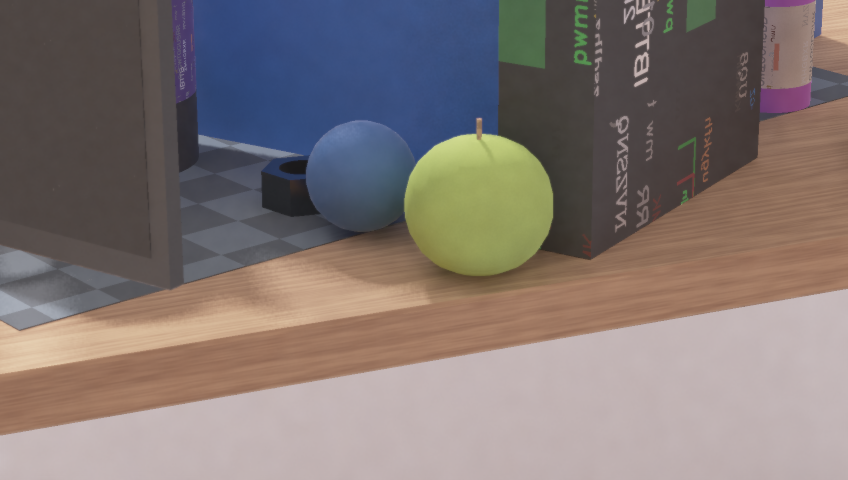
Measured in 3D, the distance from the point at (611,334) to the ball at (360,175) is 3.3 ft.
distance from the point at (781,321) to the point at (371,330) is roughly 3.9 ft
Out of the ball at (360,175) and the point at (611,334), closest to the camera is the ball at (360,175).
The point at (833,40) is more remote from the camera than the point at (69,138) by 2.1 ft.
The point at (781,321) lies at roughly 7.2 ft from the camera.
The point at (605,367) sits 6.9 ft from the camera.
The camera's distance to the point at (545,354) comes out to 6.8 ft.
